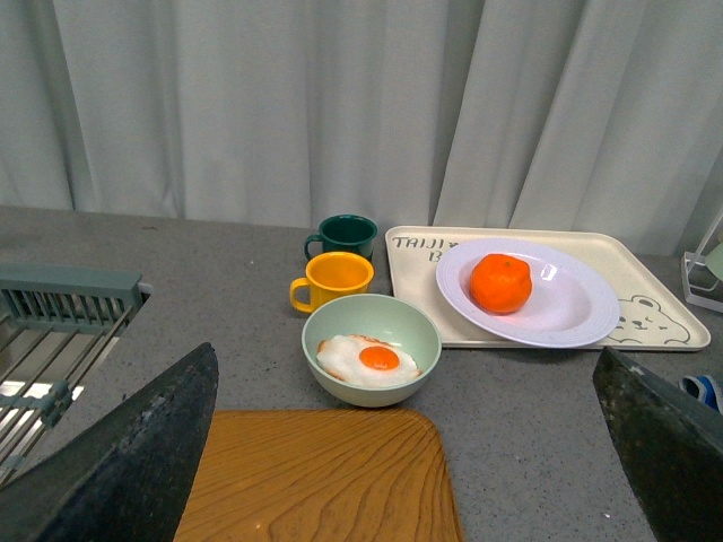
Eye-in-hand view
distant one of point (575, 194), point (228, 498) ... point (575, 194)
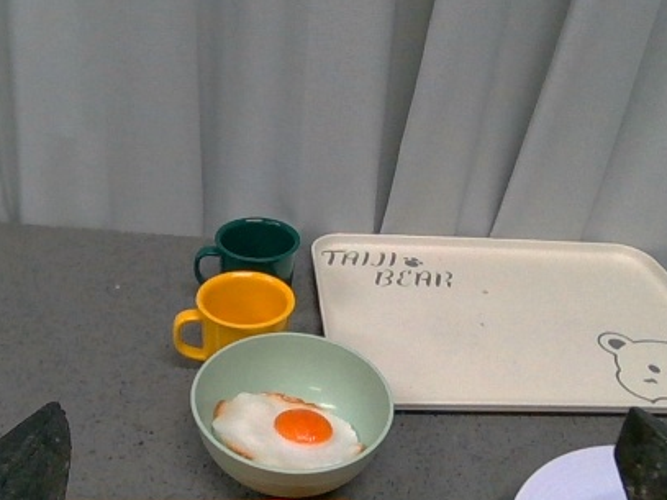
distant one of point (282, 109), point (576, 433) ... point (282, 109)
